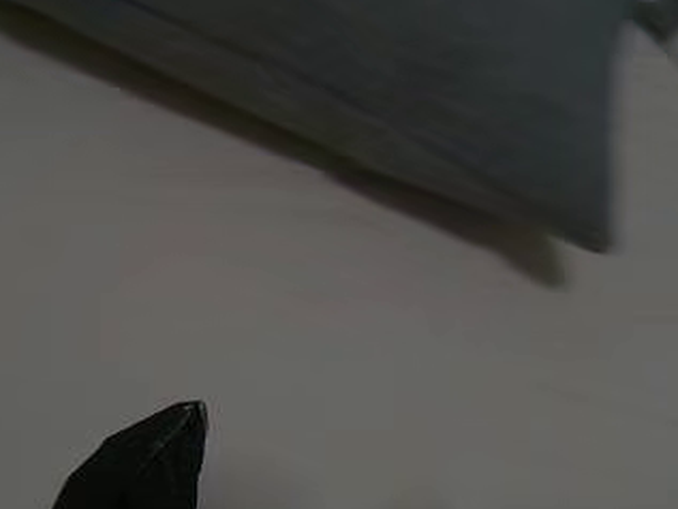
The range from the camera to the spot at pixel (129, 291) is 12.1in.
From where the picture was taken, the spot at pixel (232, 110) is about 14.0in away.
Of the spot at pixel (84, 495) and the spot at pixel (155, 48), the one sitting further away is the spot at pixel (155, 48).
